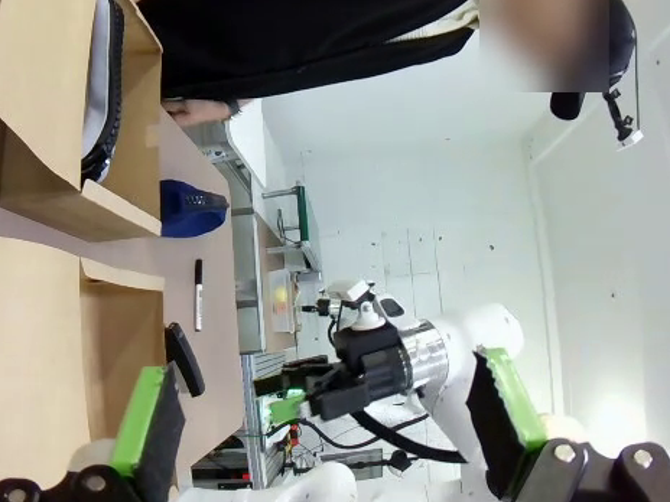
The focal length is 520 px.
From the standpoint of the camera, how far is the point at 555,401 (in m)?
2.974

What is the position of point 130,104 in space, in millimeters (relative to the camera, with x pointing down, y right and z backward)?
(-172, -239, -568)

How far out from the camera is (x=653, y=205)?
2021 millimetres

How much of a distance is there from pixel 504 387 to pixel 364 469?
2626 millimetres

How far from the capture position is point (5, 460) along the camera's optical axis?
0.246 meters

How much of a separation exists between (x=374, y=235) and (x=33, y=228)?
9.400 feet

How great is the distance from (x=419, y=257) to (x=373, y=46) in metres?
2.454

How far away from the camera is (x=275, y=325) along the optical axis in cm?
273.5

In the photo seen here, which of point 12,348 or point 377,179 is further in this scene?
point 377,179

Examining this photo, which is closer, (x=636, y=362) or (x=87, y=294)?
(x=87, y=294)

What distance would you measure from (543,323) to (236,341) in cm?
246.2

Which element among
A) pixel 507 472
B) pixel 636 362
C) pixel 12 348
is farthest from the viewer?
pixel 636 362

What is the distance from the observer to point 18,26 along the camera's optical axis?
9.64 inches

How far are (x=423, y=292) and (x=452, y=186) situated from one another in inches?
28.18

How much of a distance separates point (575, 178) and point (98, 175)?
2829mm

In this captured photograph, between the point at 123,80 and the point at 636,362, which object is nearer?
the point at 123,80

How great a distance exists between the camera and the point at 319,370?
0.595 metres

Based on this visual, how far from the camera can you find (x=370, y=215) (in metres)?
3.286

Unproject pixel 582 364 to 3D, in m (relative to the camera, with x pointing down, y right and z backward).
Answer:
(0.647, 1.414, -2.717)

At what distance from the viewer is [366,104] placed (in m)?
3.058

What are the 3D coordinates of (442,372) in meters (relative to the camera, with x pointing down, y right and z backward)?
(0.146, 0.130, -0.609)

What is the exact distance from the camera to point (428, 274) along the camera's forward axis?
10.413ft

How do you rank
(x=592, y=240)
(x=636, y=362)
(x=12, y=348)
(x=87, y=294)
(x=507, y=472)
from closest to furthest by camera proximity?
(x=507, y=472) < (x=12, y=348) < (x=87, y=294) < (x=636, y=362) < (x=592, y=240)
